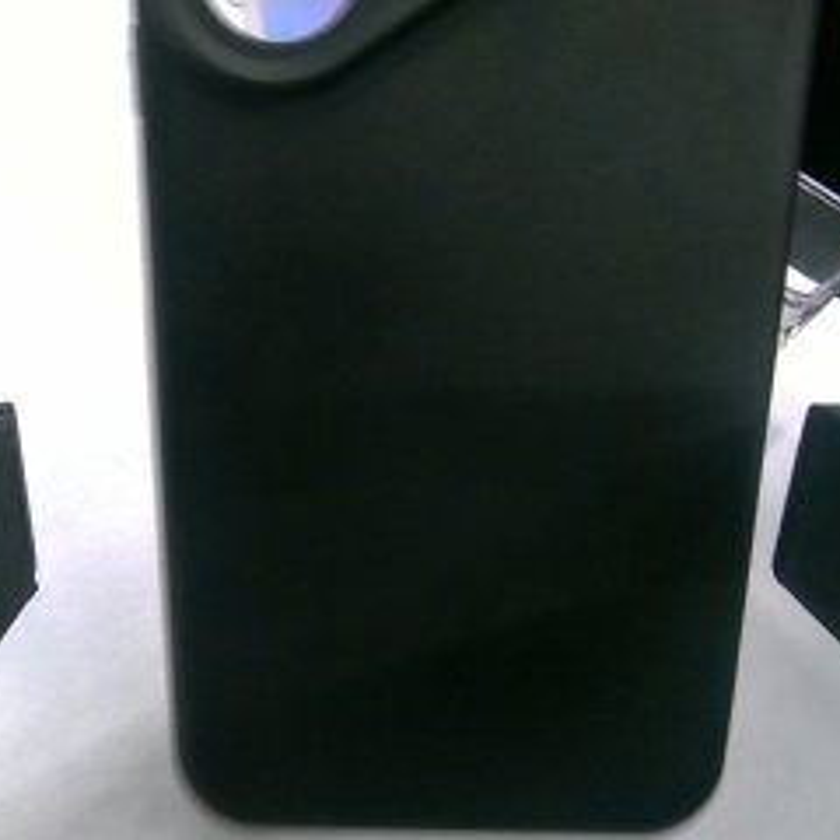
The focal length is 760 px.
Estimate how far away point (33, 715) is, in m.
0.138
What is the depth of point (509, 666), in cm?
8.4
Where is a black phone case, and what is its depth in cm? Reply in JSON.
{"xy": [467, 187], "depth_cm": 8.8}
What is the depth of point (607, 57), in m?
0.086
